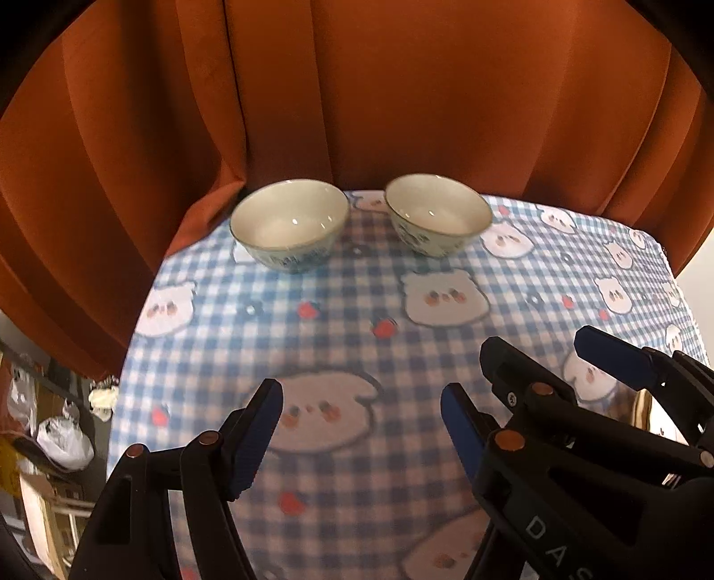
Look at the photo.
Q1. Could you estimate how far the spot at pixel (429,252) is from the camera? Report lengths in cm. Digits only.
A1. 28.7

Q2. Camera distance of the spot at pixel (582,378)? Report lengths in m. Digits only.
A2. 0.236

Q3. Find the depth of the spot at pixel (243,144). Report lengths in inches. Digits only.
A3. 11.0

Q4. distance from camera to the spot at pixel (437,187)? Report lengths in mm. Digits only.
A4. 316

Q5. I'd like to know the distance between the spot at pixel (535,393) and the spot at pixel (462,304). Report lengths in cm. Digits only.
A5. 22.3

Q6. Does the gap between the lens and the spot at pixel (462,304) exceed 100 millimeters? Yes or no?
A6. yes

